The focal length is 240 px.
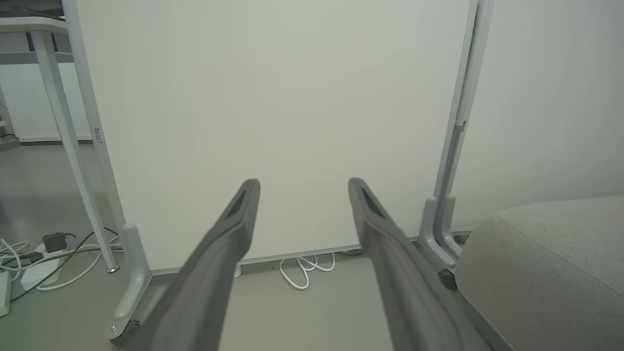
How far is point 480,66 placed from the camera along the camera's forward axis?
702 millimetres

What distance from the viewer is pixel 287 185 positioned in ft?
2.326

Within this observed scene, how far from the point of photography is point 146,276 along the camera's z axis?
69.8 centimetres

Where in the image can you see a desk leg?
(64, 136)

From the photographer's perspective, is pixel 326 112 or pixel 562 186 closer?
pixel 326 112

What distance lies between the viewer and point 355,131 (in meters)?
0.694

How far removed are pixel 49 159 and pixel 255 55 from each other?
2390 millimetres

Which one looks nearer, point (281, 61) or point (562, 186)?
point (281, 61)

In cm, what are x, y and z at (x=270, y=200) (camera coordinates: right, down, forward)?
(-12.2, 9.8, 71.4)

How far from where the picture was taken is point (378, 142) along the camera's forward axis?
72.1 cm

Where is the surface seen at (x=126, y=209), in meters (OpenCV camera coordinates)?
(-0.507, 0.115, 0.639)

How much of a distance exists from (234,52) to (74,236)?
103.5 cm

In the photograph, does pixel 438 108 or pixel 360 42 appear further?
pixel 438 108

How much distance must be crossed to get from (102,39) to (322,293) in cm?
87.6

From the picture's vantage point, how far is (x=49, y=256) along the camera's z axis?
2.677 feet

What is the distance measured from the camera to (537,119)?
806 mm

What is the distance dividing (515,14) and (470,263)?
0.723 m

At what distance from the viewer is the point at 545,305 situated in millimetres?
398
